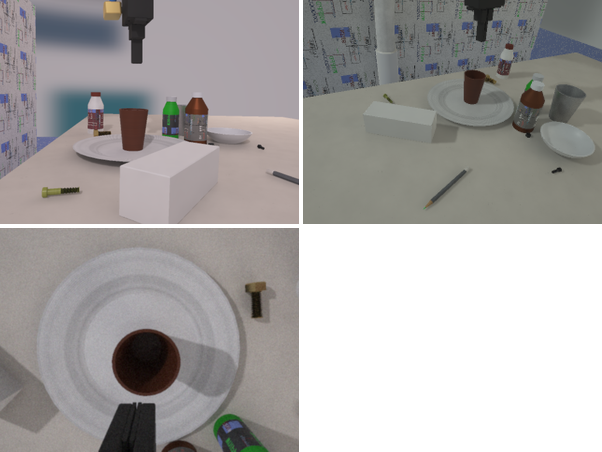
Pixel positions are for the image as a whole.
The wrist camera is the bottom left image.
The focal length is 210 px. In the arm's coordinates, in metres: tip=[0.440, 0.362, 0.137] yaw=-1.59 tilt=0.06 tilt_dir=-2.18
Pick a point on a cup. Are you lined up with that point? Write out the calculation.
Cup: at (146, 362)
Spot straight below the gripper: (143, 349)
Gap right in the image ~ 0.002 m
Gap up in the image ~ -0.017 m
Image right, in the arm's axes = (cos(yaw), sin(yaw)) = (cos(-1.59), sin(-1.59)) = (-0.019, -1.000)
Image up, in the arm's axes = (-sin(yaw), cos(yaw)) = (1.000, -0.019)
Move = gap right * image right + gap up * image up = 0.002 * (-0.019, -1.000) + (-0.017) * (1.000, -0.019) = (-0.017, -0.002) m
New position = tip + move = (0.440, 0.362) + (-0.017, -0.002) = (0.423, 0.360) m
Distance to move = sqrt((-0.017)**2 + (-0.002)**2) = 0.017 m
Lined up (within 0.02 m)? 0.017 < 0.02, so yes
